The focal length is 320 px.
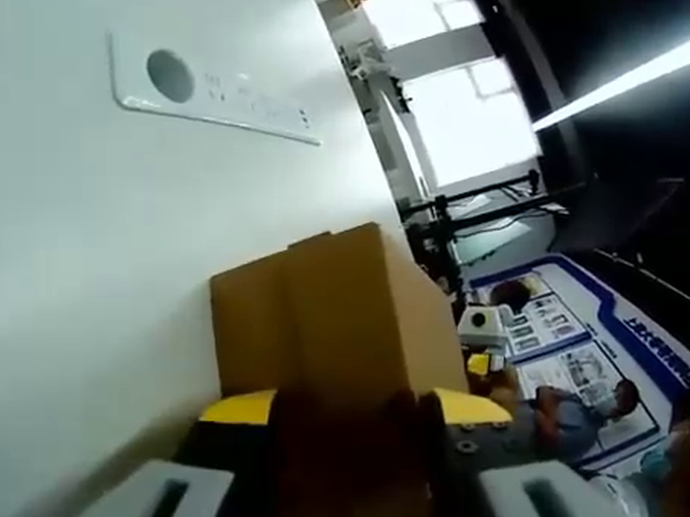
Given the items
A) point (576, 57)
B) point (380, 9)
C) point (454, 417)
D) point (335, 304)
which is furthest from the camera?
point (380, 9)

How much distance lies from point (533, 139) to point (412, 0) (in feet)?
10.14

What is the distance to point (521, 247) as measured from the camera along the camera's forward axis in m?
4.56

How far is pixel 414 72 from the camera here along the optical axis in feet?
14.55

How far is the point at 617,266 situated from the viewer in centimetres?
287.9

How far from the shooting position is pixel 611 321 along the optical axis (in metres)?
2.19

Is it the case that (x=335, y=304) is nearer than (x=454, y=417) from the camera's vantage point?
No

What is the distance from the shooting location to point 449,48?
4195mm

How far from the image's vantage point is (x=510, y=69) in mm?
4016

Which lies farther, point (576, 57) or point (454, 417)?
point (576, 57)

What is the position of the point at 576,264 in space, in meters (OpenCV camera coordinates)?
(3.368, 0.094, 3.784)

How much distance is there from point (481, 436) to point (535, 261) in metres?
5.37

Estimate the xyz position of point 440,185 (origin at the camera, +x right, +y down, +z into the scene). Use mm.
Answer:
(1507, -1157, 4813)

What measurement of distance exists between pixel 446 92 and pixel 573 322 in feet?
12.67

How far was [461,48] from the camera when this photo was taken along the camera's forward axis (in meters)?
4.16

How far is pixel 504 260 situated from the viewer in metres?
4.65

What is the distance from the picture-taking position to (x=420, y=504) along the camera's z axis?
86 millimetres

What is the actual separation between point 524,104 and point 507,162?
105.1 cm

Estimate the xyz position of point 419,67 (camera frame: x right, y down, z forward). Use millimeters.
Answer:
(1187, -3071, 4401)

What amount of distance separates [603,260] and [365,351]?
4597mm

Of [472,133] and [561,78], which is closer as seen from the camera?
[561,78]

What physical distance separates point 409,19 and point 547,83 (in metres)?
2.49

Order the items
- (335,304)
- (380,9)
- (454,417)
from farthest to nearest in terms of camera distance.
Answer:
(380,9) → (335,304) → (454,417)
